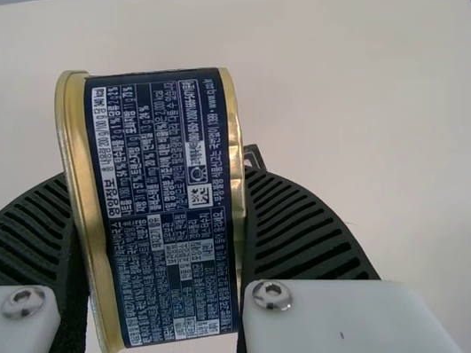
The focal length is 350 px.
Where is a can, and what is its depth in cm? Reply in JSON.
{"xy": [151, 141], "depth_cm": 9.3}
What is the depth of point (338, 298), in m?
0.066
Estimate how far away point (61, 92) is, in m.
0.090
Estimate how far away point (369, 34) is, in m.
0.390
